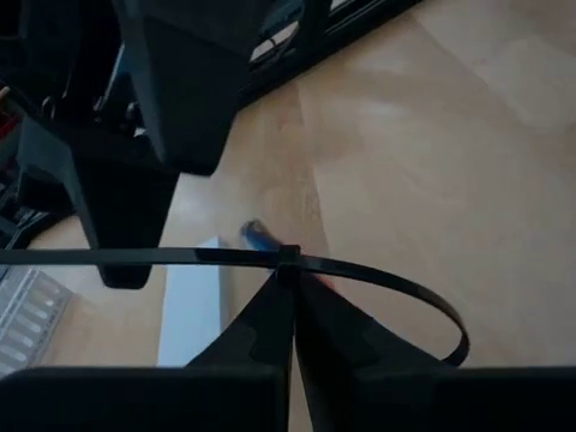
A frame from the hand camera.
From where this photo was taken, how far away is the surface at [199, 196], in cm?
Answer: The estimated depth of the surface at [199, 196] from the camera is 37.9 centimeters.
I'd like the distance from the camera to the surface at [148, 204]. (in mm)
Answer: The distance from the camera to the surface at [148, 204] is 125 millimeters.
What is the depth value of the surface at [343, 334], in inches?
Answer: From where the picture was taken, the surface at [343, 334] is about 2.7 inches away.
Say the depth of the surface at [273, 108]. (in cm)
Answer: The surface at [273, 108] lies at roughly 42.2 centimeters from the camera.
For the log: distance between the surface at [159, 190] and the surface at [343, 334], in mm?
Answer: The Euclidean distance from the surface at [159, 190] to the surface at [343, 334] measures 86 millimeters.
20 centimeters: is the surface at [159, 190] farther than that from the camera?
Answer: Nope.
